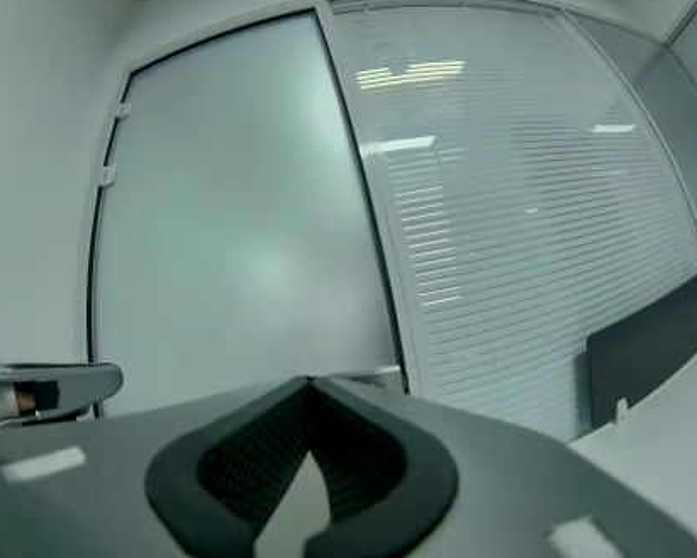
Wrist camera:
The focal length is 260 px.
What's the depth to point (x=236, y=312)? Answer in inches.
21.8 in or so.

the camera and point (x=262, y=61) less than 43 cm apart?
nope

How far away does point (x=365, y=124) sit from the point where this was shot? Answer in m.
It's 0.594 m away.

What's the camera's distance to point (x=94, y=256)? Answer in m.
It's about 0.573 m away.

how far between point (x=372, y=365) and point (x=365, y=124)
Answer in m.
My estimate is 0.581 m.

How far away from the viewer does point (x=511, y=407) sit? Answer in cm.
Maybe 51.0 cm.

